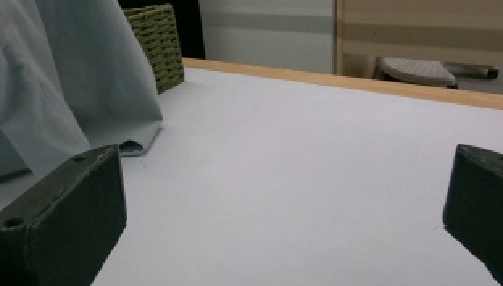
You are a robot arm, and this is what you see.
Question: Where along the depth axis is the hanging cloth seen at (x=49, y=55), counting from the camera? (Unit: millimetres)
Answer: Around 320 mm.

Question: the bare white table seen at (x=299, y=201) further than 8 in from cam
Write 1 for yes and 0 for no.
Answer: 1

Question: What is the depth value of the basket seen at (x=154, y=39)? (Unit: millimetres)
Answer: Around 498 mm.

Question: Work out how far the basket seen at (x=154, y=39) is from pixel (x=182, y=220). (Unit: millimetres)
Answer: Around 312 mm.

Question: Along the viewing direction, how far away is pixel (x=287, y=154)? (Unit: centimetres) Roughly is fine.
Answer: Around 35 cm.

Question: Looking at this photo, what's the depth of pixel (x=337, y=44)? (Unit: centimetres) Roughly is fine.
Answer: Around 156 cm.

